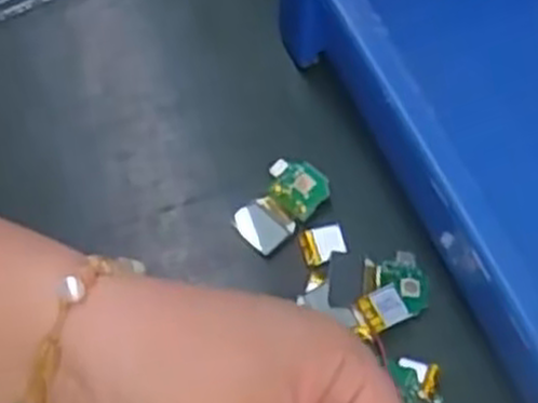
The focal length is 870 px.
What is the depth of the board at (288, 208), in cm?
34.7
